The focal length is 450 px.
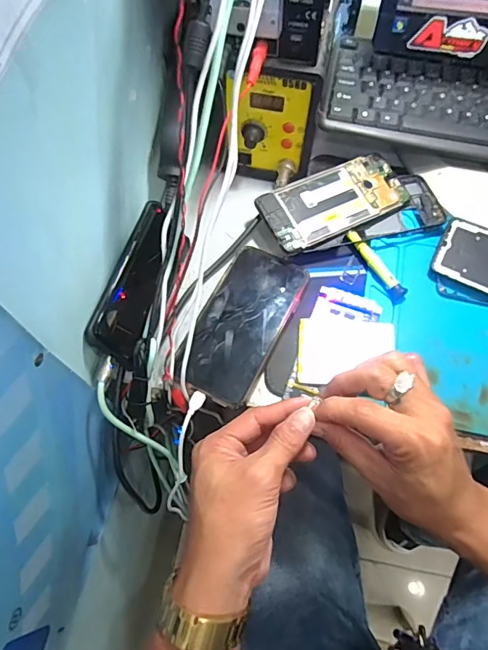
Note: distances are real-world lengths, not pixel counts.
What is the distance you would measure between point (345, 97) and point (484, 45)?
0.136 metres

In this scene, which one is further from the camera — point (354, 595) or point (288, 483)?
point (354, 595)

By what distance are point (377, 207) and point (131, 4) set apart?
0.948ft

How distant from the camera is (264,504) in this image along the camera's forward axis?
28.7cm

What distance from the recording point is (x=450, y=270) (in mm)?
447

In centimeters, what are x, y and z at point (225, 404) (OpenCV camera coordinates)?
(-1.7, 7.1, 40.3)

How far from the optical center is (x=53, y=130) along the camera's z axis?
283 mm

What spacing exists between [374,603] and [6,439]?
946 mm

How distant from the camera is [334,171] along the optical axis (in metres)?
0.486

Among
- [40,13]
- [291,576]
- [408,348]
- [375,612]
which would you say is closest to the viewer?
[40,13]

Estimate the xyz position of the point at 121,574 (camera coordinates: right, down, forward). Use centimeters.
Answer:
(-15.4, 31.4, 56.6)

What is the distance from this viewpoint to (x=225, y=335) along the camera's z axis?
0.425 m

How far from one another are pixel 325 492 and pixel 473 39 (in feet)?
1.675

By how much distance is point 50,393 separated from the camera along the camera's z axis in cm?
33.1

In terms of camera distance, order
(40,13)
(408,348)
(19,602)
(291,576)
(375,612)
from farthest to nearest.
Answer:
1. (375,612)
2. (291,576)
3. (408,348)
4. (19,602)
5. (40,13)

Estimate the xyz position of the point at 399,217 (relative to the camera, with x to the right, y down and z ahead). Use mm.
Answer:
(166, -114, 482)

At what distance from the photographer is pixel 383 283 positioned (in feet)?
1.476

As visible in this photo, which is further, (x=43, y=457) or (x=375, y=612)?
(x=375, y=612)

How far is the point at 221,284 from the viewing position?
1.470 feet

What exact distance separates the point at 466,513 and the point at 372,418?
0.096 meters

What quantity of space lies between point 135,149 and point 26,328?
0.209 m

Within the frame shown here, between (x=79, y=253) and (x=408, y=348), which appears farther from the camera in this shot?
(x=408, y=348)

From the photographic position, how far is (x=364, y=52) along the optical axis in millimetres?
495
